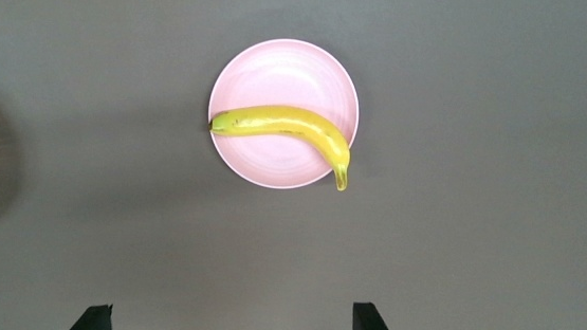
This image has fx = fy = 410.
Q1. For a straight-on approach to the banana near (x=289, y=121), what lateral and vertical repositioning does the gripper need first?
1. 2.1 inches left; 2.8 inches down
2. 2.1 inches right; 2.8 inches down
3. 2.1 inches left; 2.8 inches up
4. 2.1 inches right; 2.8 inches up
A1. 4.

Q2. From the jaws, how far left or right is the pink plate near (x=279, y=71)?
1. 1.6 inches left
2. 1.6 inches right
A2. 2.

Q3. Along the approach direction, how far is the pink plate near (x=279, y=71) past the fingertips?
1. 7.4 inches
2. 15.6 inches
A3. 2.

